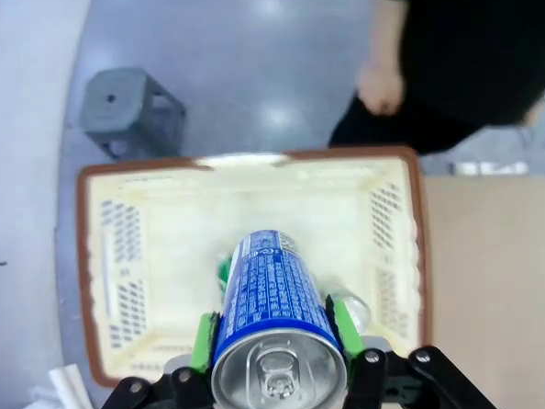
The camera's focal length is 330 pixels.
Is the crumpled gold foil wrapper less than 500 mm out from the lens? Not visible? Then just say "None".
None
What is the depth value of the grey stool? Not visible? Then just say "None".
Roughly 1101 mm from the viewpoint.
Which is nearer to us in this shot, point (230,24) or point (521,396)?
Looks like point (521,396).
Which is the closer of the two, point (111,87) or point (456,282)?
Pretty sure it's point (456,282).
Depth estimate for the open basket at (109,255), please. Not visible? Then just say "None".
The camera is 389 mm from the open basket at (109,255).
